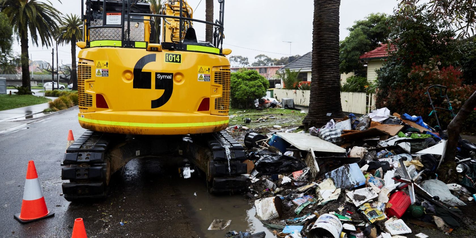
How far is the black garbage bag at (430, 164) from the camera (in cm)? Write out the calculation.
Edges: (429, 153), (429, 172)
Real size ≈ 29.1 cm
Apparent size = 172 − 153 = 19 px
Focal length ≈ 340 px
Distance from the camera = focal length × real size / apparent size = 340 × 29.1 / 19 = 520.7 cm
